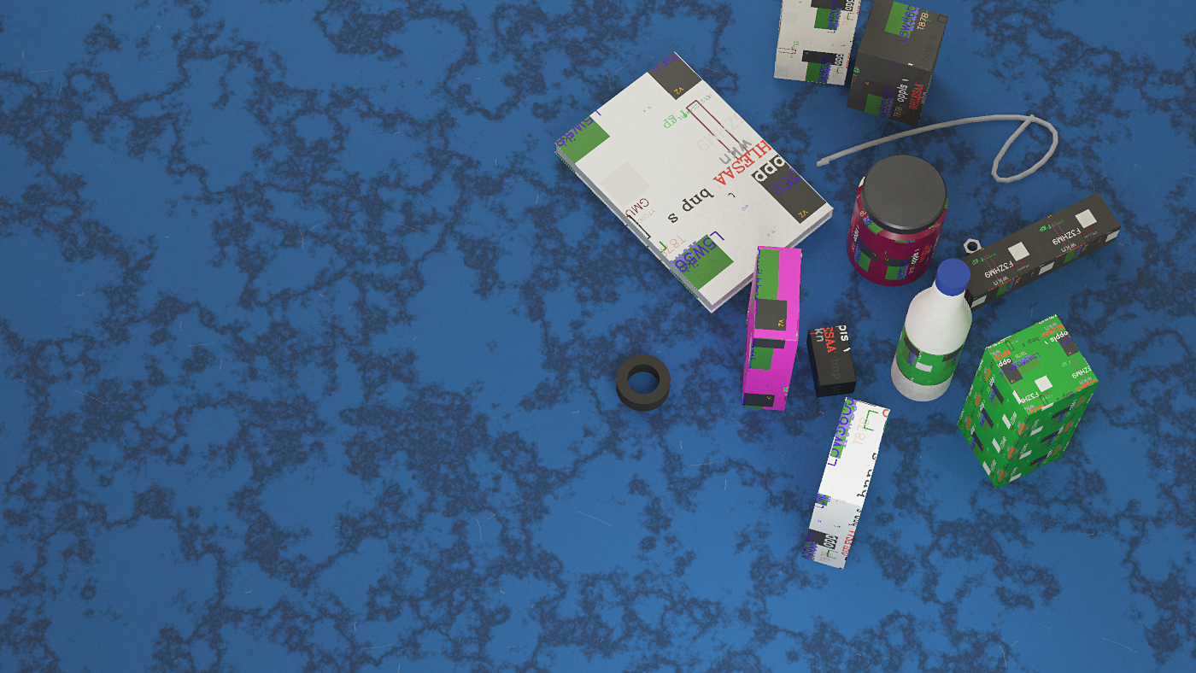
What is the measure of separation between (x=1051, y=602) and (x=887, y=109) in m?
0.542

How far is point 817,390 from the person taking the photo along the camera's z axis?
2440 millimetres

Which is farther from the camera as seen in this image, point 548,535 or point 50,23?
point 50,23

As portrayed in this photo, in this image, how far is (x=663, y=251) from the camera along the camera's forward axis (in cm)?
249.0

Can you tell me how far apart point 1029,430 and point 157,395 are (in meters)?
0.846

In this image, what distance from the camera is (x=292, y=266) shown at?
8.211 ft

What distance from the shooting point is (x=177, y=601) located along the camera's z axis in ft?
7.737

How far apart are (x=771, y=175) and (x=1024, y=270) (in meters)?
0.272

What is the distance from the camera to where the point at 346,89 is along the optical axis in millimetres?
2586

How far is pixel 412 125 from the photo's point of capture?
2.570 metres

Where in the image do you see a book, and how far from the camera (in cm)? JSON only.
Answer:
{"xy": [692, 180], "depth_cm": 252.3}

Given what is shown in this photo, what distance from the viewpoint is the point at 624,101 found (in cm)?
256.0

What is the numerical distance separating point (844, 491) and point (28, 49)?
3.287 ft

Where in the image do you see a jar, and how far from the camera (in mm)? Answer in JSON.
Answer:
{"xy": [897, 220], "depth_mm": 2385}

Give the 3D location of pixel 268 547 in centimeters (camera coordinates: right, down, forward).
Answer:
(-31.6, 20.3, 238.1)

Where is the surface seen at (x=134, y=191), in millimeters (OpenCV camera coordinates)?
(-473, -148, 2535)

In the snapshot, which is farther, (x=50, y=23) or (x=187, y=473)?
(x=50, y=23)

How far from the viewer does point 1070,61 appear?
260.7 cm
